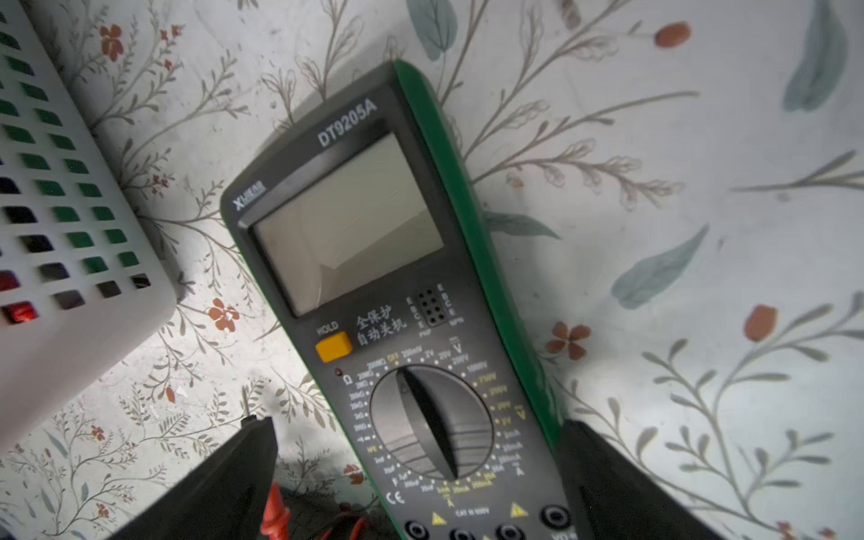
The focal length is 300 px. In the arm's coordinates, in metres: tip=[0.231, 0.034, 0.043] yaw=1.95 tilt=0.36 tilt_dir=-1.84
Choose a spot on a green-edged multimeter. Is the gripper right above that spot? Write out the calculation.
Green-edged multimeter: pixel (374, 261)
Going straight down, the gripper lands at: (430, 410)
Gap right in the picture ≈ -0.019 m
Gap up in the picture ≈ 0.049 m
Picture right, in the arm's axes = (cos(yaw), sin(yaw)) = (cos(1.95), sin(1.95)) = (-0.370, 0.929)
Picture up, in the arm's axes = (-sin(yaw), cos(yaw)) = (-0.929, -0.370)
Move = gap right × picture right + gap up × picture up = -0.019 × (-0.370, 0.929) + 0.049 × (-0.929, -0.370) = (-0.038, -0.036) m
New position = tip + move = (0.231, 0.034) + (-0.038, -0.036) = (0.193, -0.002) m
Distance to move = √((-0.038)² + (-0.036)²) = 0.052 m
Lined up (within 0.02 m)? 0.052 ≥ 0.02, so no
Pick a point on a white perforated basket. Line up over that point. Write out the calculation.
White perforated basket: pixel (69, 327)
Going straight down, the gripper lands at: (430, 410)
Gap right in the picture ≈ -0.129 m
Gap up in the picture ≈ 0.022 m
Picture right, in the arm's axes = (cos(yaw), sin(yaw)) = (cos(1.95), sin(1.95)) = (-0.370, 0.929)
Picture up, in the arm's axes = (-sin(yaw), cos(yaw)) = (-0.929, -0.370)
Move = gap right × picture right + gap up × picture up = -0.129 × (-0.370, 0.929) + 0.022 × (-0.929, -0.370) = (0.027, -0.128) m
New position = tip + move = (0.231, 0.034) + (0.027, -0.128) = (0.258, -0.094) m
Distance to move = √(0.027² + (-0.128)²) = 0.131 m
Lined up before moving (within 0.02 m)? 0.131 ≥ 0.02, so no
